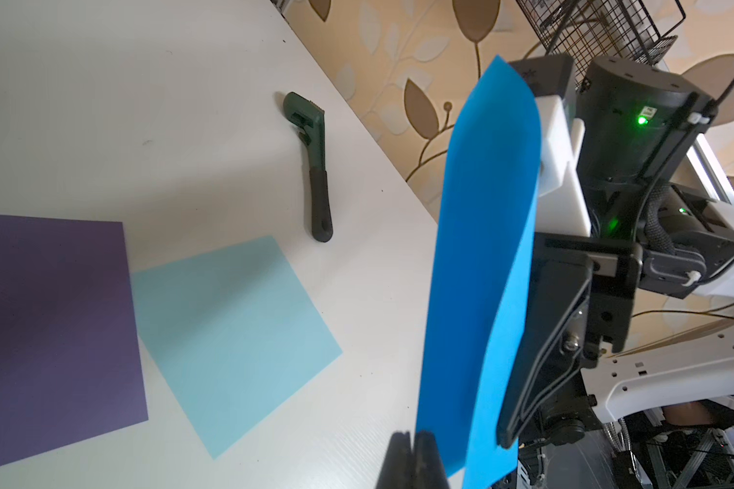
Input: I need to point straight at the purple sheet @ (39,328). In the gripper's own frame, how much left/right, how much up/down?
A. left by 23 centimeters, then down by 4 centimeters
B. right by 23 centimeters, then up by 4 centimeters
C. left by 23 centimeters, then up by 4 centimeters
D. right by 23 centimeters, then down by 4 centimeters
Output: A.
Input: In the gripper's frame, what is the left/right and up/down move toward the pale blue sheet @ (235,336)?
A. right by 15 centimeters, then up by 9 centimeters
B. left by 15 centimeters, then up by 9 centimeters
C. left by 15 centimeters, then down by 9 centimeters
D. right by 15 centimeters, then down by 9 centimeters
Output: C.
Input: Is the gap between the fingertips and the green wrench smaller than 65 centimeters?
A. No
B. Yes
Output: B.
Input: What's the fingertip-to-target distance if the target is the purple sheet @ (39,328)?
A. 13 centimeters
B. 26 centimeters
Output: B.
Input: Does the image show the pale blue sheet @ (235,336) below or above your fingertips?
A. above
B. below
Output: A.
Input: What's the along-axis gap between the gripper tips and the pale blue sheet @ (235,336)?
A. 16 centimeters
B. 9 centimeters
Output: A.
